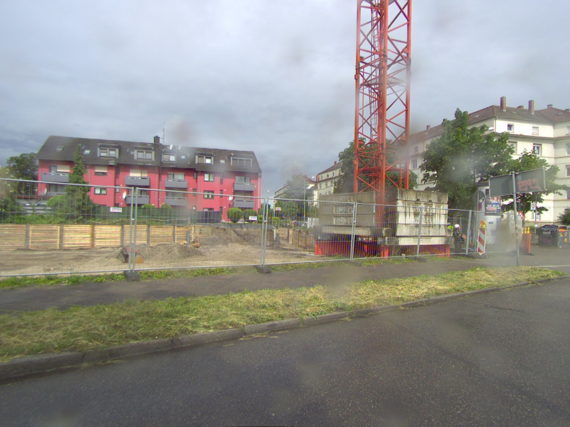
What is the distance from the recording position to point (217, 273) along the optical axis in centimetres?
892

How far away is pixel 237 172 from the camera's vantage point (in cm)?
5986

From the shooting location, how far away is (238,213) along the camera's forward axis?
4929 cm

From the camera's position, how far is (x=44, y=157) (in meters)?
49.8

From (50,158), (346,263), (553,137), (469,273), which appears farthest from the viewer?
(553,137)

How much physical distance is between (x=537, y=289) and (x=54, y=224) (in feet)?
132

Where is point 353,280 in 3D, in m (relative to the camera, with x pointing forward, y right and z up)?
(7.99, 1.53, -1.45)

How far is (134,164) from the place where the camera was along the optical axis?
176ft

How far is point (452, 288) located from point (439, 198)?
1073cm

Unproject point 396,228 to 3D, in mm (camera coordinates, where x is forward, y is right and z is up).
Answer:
(16052, 4979, -647)

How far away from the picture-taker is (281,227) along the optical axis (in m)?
52.6

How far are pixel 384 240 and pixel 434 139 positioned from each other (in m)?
12.7

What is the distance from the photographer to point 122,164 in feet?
174

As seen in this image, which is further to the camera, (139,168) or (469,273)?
(139,168)

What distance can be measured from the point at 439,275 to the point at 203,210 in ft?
133

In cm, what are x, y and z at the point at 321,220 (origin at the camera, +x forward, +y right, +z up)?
(1889, 195, -35)

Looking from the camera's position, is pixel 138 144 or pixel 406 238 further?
pixel 138 144

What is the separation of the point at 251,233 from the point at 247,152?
17.0 m

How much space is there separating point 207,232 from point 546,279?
39.9 metres

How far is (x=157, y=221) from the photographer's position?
1694 inches

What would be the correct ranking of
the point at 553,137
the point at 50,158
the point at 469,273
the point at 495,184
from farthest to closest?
the point at 553,137 → the point at 50,158 → the point at 495,184 → the point at 469,273

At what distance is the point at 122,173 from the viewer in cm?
5313

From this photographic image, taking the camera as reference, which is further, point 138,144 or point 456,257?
point 138,144
